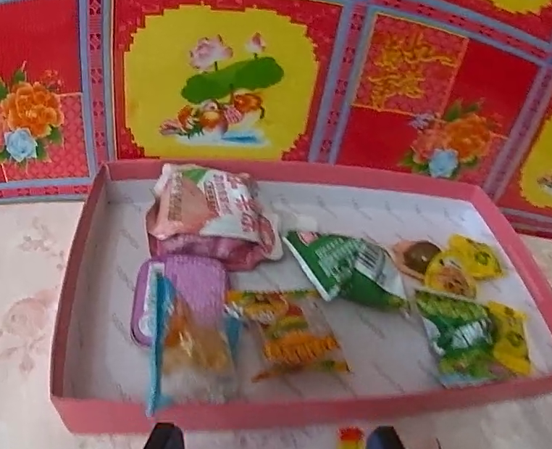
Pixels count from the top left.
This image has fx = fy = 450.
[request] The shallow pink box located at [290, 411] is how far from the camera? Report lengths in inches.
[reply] Its depth is about 6.6 in.
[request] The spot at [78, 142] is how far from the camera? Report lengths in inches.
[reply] Its depth is about 10.5 in.
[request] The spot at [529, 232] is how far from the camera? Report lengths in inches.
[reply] Its depth is about 14.5 in.
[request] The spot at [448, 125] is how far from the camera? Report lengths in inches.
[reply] Its depth is about 11.6 in.
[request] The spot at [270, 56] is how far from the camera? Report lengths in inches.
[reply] Its depth is about 9.9 in.
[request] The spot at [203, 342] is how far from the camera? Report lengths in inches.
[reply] Its depth is about 6.7 in.
